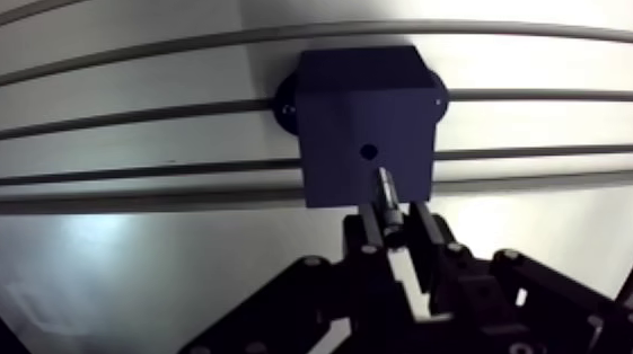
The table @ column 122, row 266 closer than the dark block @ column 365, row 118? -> No.
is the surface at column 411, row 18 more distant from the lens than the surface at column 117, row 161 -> No.
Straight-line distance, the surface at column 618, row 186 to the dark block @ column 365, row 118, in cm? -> 26.3
